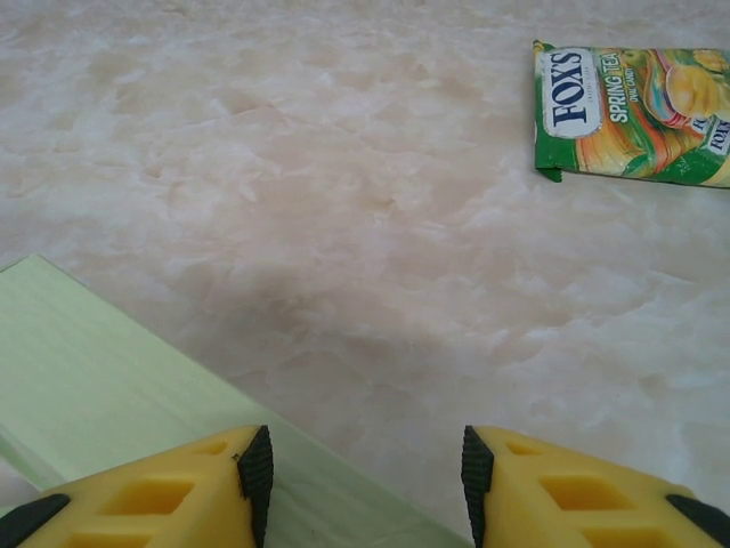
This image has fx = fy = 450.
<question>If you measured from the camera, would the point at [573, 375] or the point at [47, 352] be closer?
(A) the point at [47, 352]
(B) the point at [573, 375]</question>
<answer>(A) the point at [47, 352]</answer>
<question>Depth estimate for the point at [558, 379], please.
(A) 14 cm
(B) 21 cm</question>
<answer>(B) 21 cm</answer>
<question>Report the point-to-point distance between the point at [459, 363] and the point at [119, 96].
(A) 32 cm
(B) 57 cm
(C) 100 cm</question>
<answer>(A) 32 cm</answer>
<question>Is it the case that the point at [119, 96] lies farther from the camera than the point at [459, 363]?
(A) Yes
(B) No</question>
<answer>(A) Yes</answer>
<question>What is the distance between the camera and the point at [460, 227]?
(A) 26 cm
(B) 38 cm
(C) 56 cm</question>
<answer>(A) 26 cm</answer>
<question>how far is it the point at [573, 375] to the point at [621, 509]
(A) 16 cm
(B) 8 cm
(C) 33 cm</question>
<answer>(A) 16 cm</answer>
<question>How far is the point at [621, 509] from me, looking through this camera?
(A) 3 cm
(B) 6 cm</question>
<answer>(B) 6 cm</answer>
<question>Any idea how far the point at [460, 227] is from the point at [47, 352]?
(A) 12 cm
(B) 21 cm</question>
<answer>(B) 21 cm</answer>
